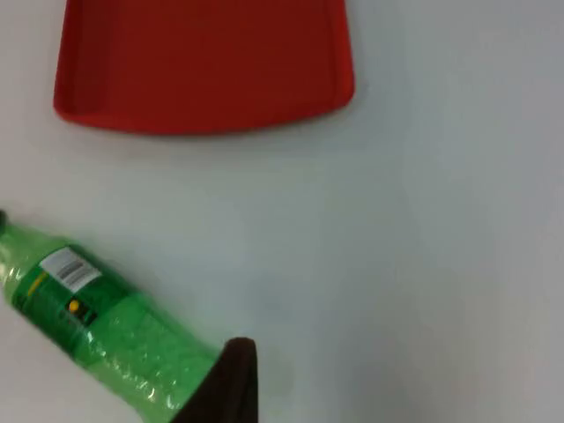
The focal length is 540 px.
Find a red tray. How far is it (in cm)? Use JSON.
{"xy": [152, 66], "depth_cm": 46.6}
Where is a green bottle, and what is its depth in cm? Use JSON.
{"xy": [100, 321], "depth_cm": 33.4}
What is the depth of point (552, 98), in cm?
43.6
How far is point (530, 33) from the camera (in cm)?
46.1
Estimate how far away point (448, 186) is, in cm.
41.3
